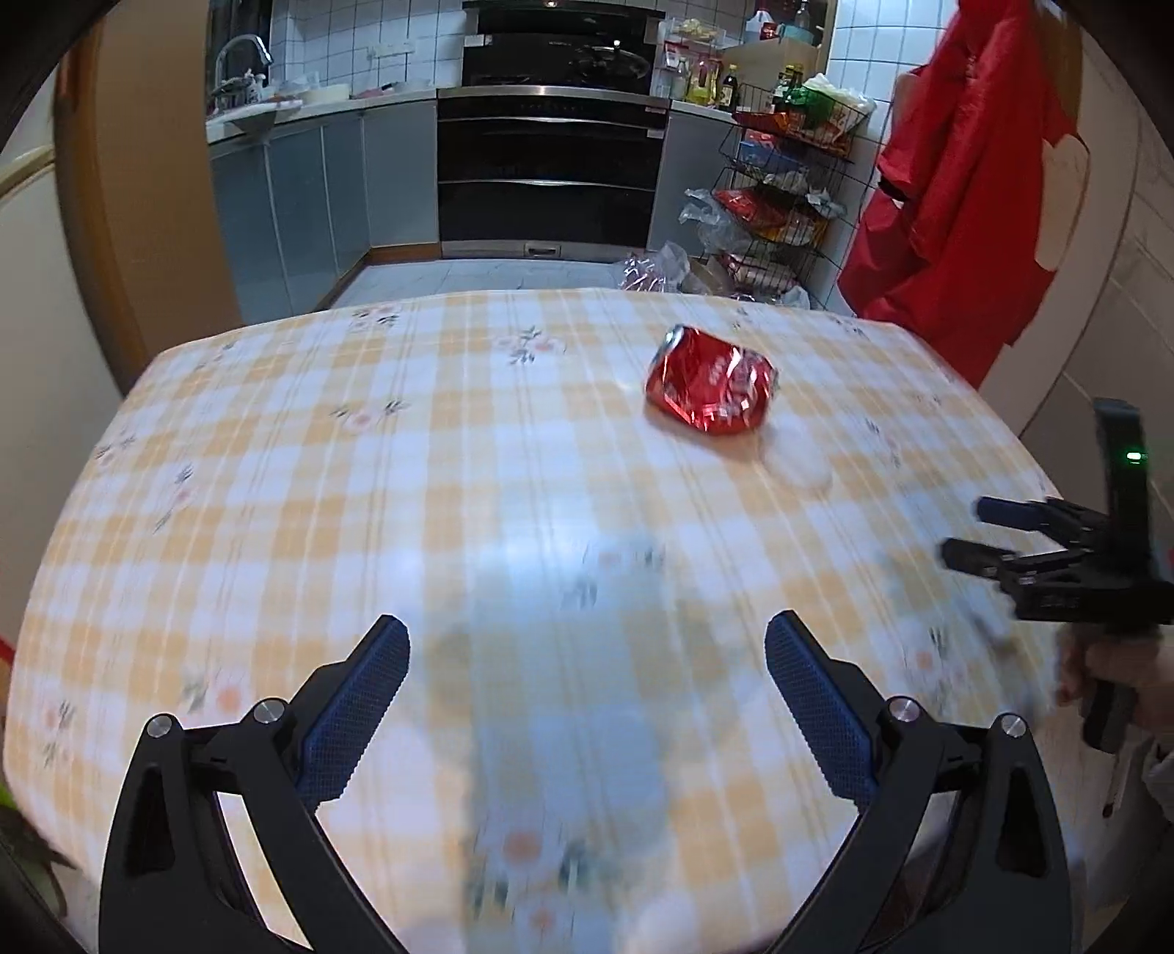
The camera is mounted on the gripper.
farther target (the table stand kitchen cabinets at column 293, row 191, the crushed red soda can at column 709, row 390): the table stand kitchen cabinets
the crushed red soda can at column 709, row 390 real width: 3.7in
distance from the checked tablecloth at column 439, row 478 to the table stand kitchen cabinets at column 293, row 191: 52.5in
greater camera distance (the oven at column 551, row 169, the checked tablecloth at column 439, row 478): the oven
